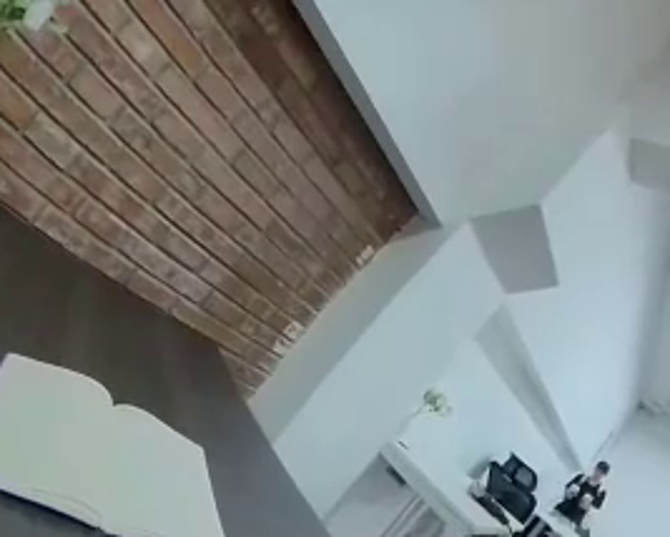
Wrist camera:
### does the point at (658, 129) sit closer to the lens than the point at (535, 375) does
Reply YES or NO.
YES

### What's the distance to the point at (169, 417) from the camera position?
Around 553mm.

### Tell which is farther away: the point at (570, 392) or the point at (573, 191).
The point at (570, 392) is further away.

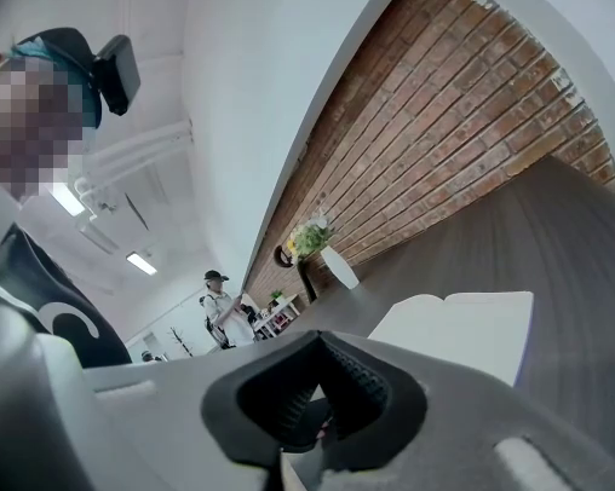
### does the notebook near (460, 334) sit closer to the lens than the point at (194, 213) does
Reply YES or NO.
YES

### What's the distance to the point at (187, 313) from the camera position?
Around 3806mm.

### Tell which is farther away: the point at (253, 302) or the point at (274, 244).
The point at (253, 302) is further away.

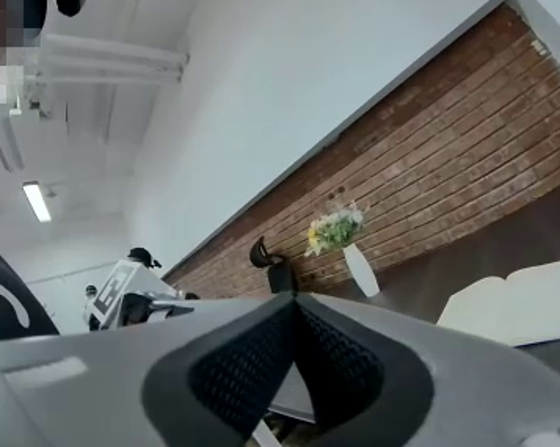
### does the point at (145, 215) sit closer to the lens than the point at (284, 148) does
Reply YES or NO.
NO

### What's the distance to the point at (229, 140) from the camera position?
Around 1377mm.

### Tell which is farther away: the point at (170, 239) or the point at (214, 185).
The point at (170, 239) is further away.

